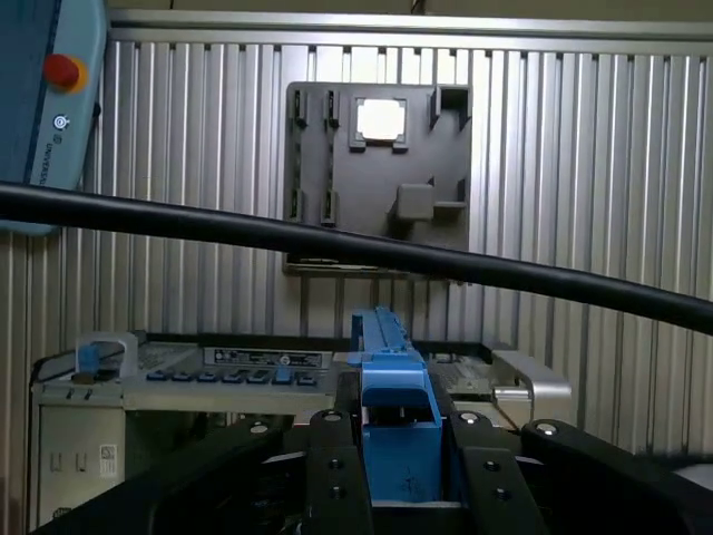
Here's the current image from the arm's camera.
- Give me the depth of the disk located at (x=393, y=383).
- About 0.12 m
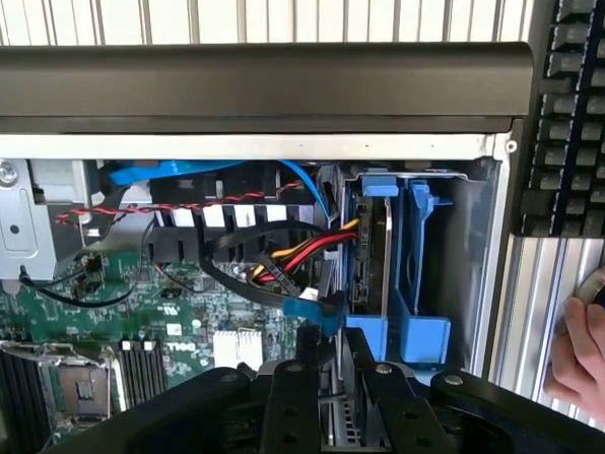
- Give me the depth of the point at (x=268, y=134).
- About 0.17 m
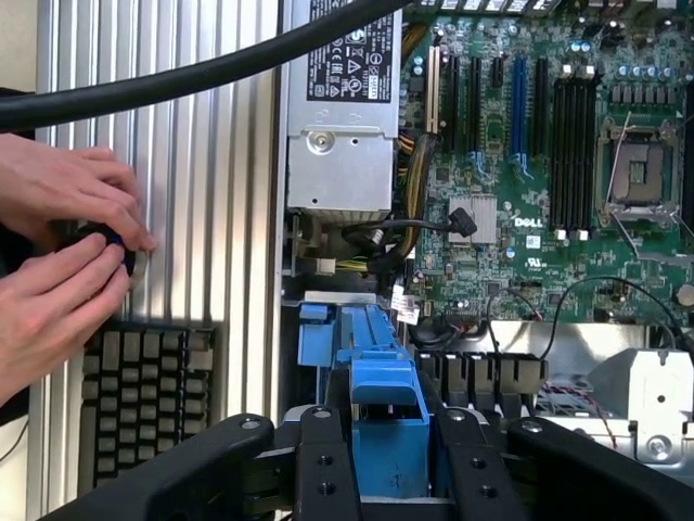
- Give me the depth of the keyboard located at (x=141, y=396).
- About 0.40 m
